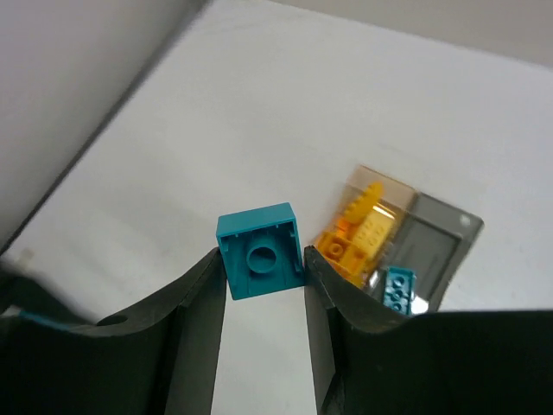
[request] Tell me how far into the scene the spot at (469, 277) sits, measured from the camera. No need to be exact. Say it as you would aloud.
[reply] Forty-two centimetres
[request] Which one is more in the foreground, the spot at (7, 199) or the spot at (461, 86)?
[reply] The spot at (461, 86)
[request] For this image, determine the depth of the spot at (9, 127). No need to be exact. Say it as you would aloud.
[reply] Sixty-one centimetres
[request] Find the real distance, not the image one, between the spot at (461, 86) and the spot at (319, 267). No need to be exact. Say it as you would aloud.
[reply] Fifty-three centimetres
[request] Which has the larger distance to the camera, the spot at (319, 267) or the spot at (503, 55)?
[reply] The spot at (503, 55)
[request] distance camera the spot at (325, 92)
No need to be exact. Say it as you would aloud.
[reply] Fifty-eight centimetres
